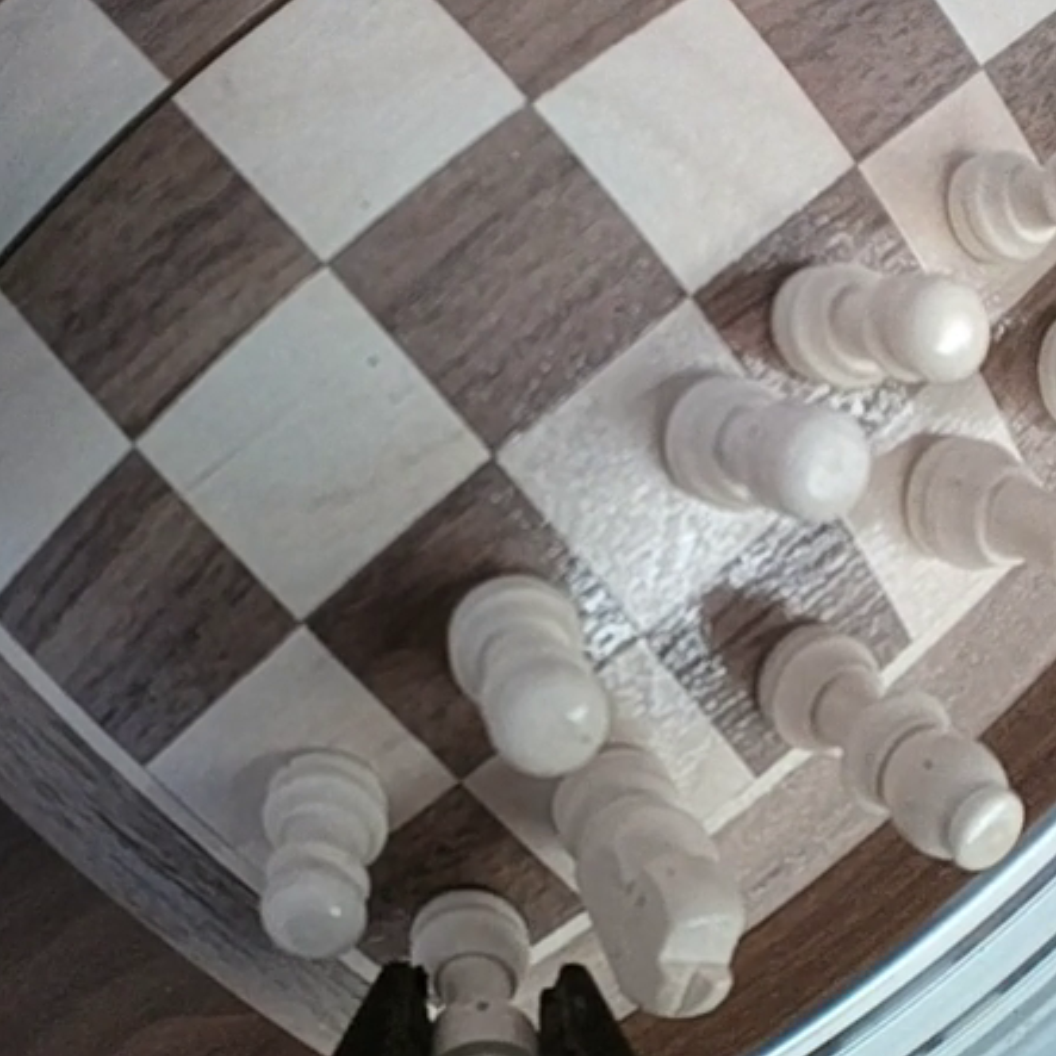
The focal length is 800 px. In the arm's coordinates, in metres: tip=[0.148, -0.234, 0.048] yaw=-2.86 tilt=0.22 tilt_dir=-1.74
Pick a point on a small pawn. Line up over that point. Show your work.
Small pawn: at (744, 451)
Going straight down, the gripper lands at: (485, 1000)
Gap right in the image: about 0.025 m
Gap up in the image: about 0.068 m
Image right, in the arm's axes = (cos(yaw), sin(yaw)) = (cos(-2.86), sin(-2.86)) = (-0.961, -0.278)
Image up, in the arm's axes = (-sin(yaw), cos(yaw)) = (0.278, -0.961)
Move = gap right * image right + gap up * image up = 0.025 * (-0.961, -0.278) + 0.068 * (0.278, -0.961) = (-0.005, -0.072) m
New position = tip + move = (0.148, -0.234) + (-0.005, -0.072) = (0.143, -0.306) m
Distance to move = sqrt((-0.005)^2 + (-0.072)^2) = 0.072 m
Lined up to begin with (within 0.02 m)? 0.072 >= 0.02, so no
